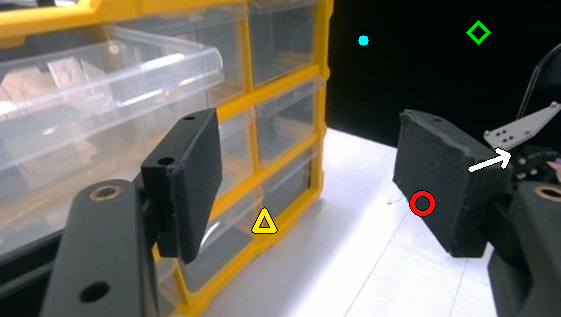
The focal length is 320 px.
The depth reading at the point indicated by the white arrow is 387mm.
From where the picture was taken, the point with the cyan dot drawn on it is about 1114mm away.
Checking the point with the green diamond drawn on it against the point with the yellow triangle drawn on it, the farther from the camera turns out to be the point with the green diamond drawn on it.
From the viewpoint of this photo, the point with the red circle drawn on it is 102mm away.
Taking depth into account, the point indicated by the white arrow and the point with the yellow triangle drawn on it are 312mm apart.
